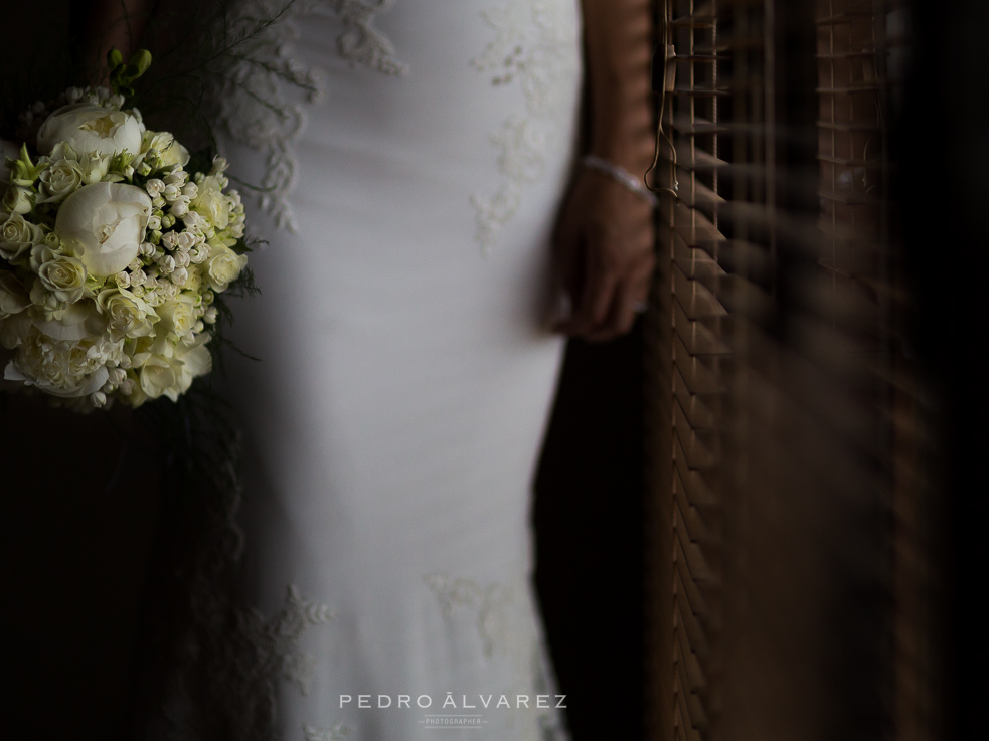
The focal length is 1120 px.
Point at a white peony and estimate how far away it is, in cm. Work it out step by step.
Pixel: (62, 364)
Edges: (6, 366), (116, 361)
Apparent span = sqrt((116 - 6)^2 + (366 - 361)^2) = 110 px
Actual span ≈ 8.8 cm
Distance = focal length * actual span / apparent span = 1120 * 8.8 / 110 = 89.6 cm
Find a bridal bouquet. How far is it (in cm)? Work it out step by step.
Pixel: (86, 249)
Edges: (20, 117), (158, 396)
Apparent span = sqrt((158 - 20)^2 + (396 - 117)^2) = 311 px
Actual span ≈ 25.1 cm
Distance = focal length * actual span / apparent span = 1120 * 25.1 / 311 = 90.4 cm
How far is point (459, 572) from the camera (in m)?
1.211
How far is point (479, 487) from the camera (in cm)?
123.6
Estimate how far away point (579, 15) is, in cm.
125.2
